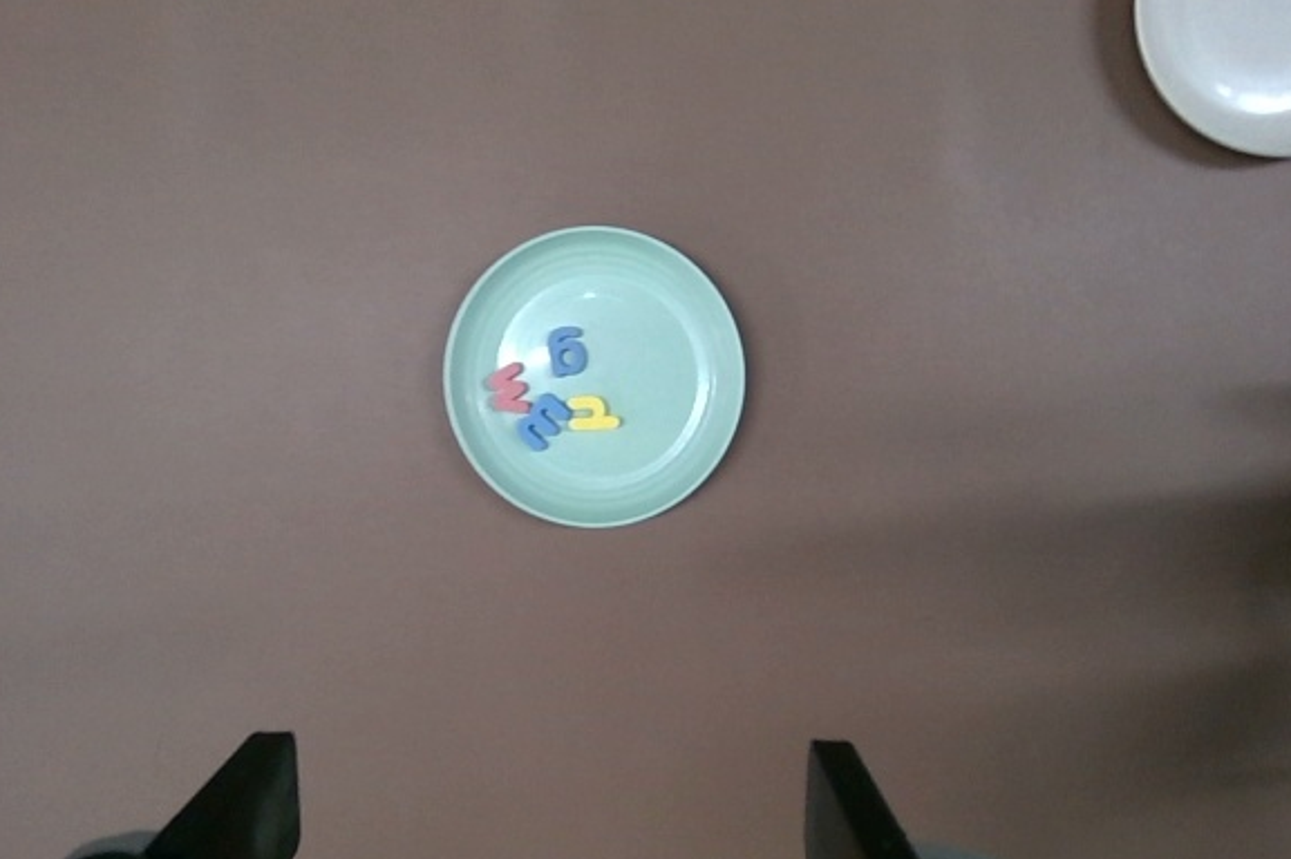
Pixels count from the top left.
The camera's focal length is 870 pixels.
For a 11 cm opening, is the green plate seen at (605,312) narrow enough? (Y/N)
N

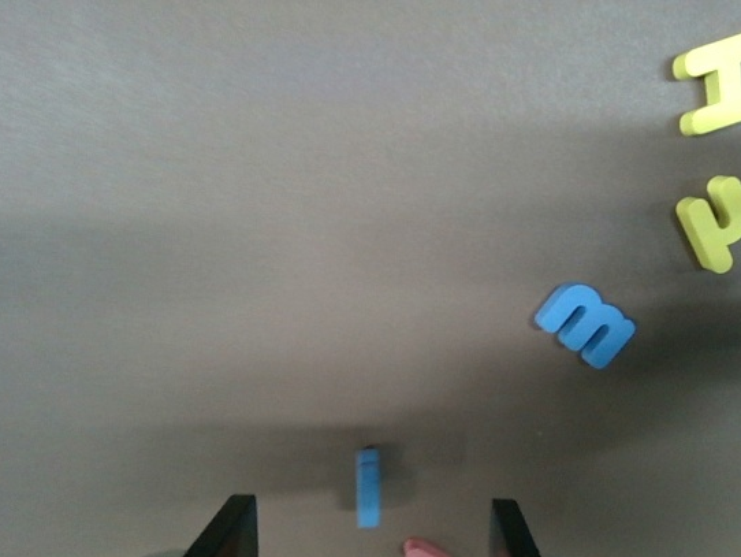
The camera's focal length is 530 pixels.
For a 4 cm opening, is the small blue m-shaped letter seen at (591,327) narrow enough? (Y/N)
Y

